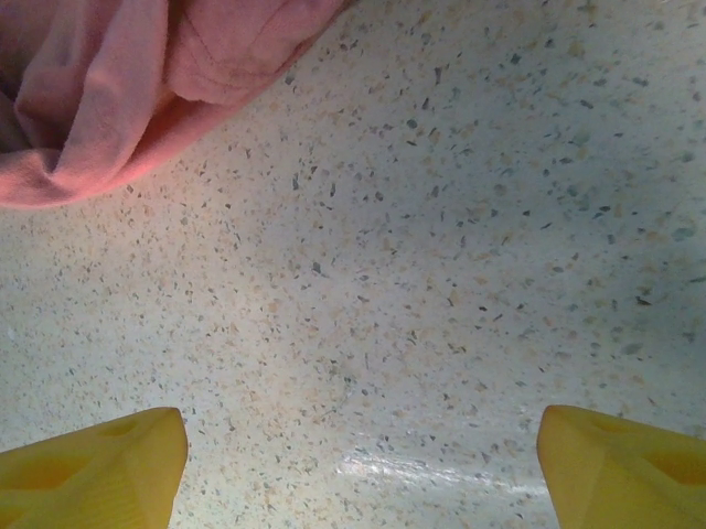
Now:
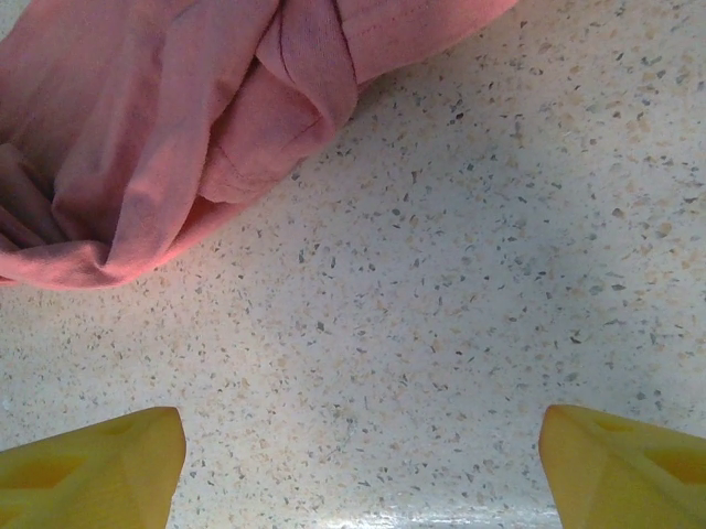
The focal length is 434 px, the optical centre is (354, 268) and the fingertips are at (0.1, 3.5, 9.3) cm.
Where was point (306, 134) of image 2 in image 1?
[296, 1]
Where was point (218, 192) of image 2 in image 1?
[192, 86]
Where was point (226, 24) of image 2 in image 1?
out of view
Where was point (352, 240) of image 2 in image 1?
[356, 162]
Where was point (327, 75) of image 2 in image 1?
out of view
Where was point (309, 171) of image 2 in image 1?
[306, 72]
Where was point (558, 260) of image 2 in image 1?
[630, 191]
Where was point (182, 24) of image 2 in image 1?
out of view
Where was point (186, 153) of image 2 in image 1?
[144, 27]
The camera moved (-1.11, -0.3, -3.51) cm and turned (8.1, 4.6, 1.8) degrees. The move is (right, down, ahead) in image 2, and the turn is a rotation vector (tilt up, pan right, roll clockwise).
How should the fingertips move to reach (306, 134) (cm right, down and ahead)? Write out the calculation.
In image 1: (296, 1)
Lens distortion: small
Without the rotation = (296, 1) rotated by (-8.1, -4.6, -1.8) degrees = (259, 79)
Shift in y = 79 - 134 = -55 px
Pixels from centre = 79 - 268 = -189 px
Depth = (focal length * move down - pixels from centre * move ahead) / shift = (434 * (-0.3) - (-189) * (-3.51)) / (-55) = (-130.2 - 663.39) / (-55) = -793.59 / (-55) = 14.4 cm
Right of the camera = (x - centre x) * depth / focal length = (306 - 354) * 14.4 / 434 = -1.6 cm
Down from the camera = (y - centre y) * depth / focal length = (134 - 268) * 14.4 / 434 = -4.4 cm
From the fingertips = (right, down, depth) - fingertips = (-1.6, -4.4, 14.4) - (0.1, 3.5, 9.3) = (-1.7, -7.9, 5.1) cm
Between the fingers? no
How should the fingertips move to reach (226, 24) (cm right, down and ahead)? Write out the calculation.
In image 1: out of view, so can't triangulate
Estimated depth ~ 14.4 cm
Right of the camera = (x - centre x) * depth / focal length = (226 - 354) * 14.4 / 434 = -4.2 cm
Down from the camera = (y - centre y) * depth / focal length = (24 - 268) * 14.4 / 434 = -8.1 cm
From the fingertips = (right, down, depth) - fingertips = (-4.2, -8.1, 14.4) - (0.1, 3.5, 9.3) = (-4.3, -11.6, 5.1) cm
Between the fingers? no
